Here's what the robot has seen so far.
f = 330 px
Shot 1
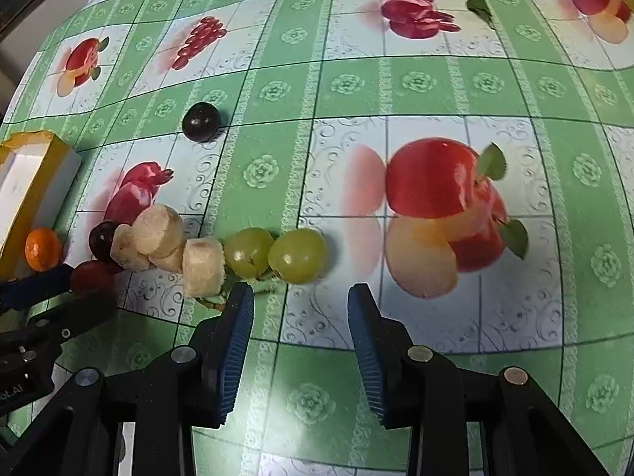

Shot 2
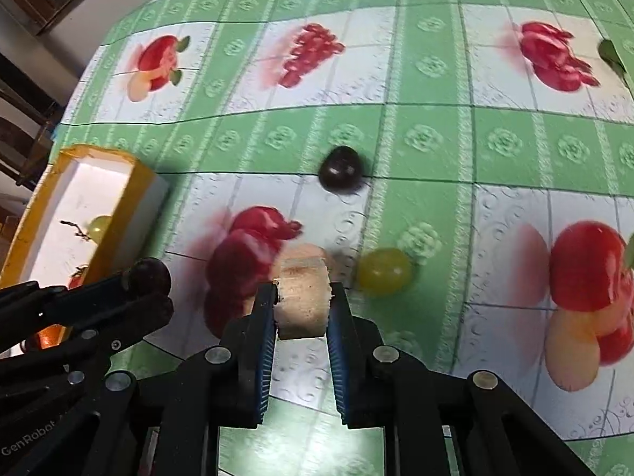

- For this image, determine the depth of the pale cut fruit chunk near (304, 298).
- roughly 11.0 centimetres
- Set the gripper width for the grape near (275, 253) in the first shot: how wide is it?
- roughly 2.9 centimetres
